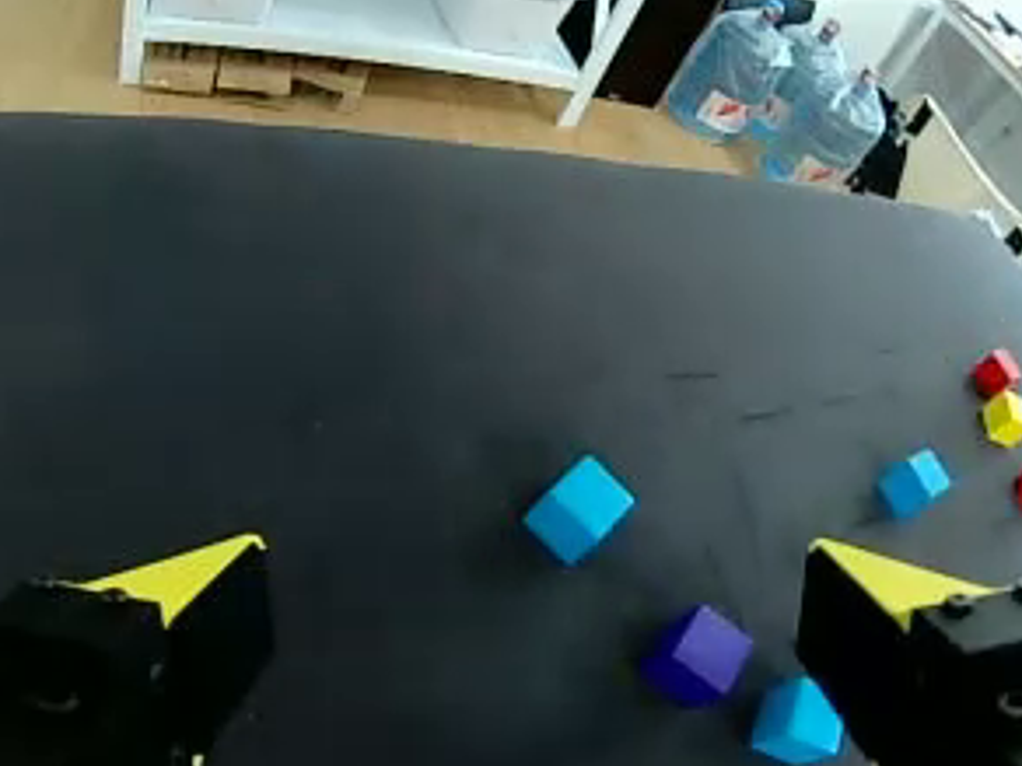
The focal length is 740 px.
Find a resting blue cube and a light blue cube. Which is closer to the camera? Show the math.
Resting blue cube: at (589, 501), depth ≈ 29.5 cm
Light blue cube: at (799, 729), depth ≈ 25.2 cm
Depths: 25.2 < 29.5
Answer: light blue cube
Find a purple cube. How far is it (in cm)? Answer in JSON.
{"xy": [698, 659], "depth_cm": 26.3}
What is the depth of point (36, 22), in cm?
136.7
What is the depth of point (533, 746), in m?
0.24
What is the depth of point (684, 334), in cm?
43.3
